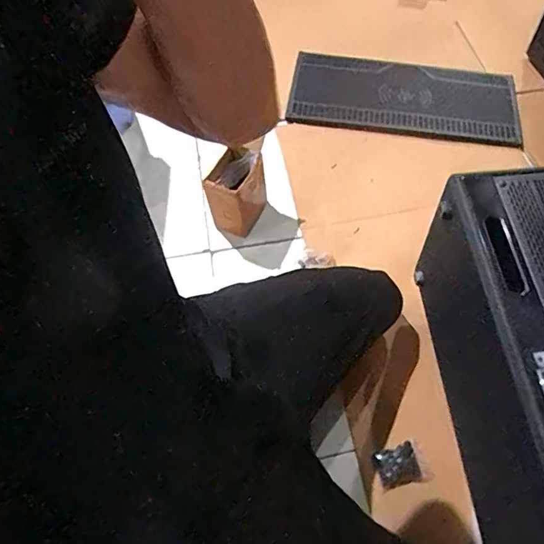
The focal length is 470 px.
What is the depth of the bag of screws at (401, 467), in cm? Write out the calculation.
Endpoints: (378, 481), (425, 462)
Physical span ≈ 7.7 cm
Apparent span = sqrt((425 - 378)^2 + (481 - 462)^2) = 51 px
Depth = focal length * physical span / apparent span = 470 * 7.7 / 51 = 71.0 cm
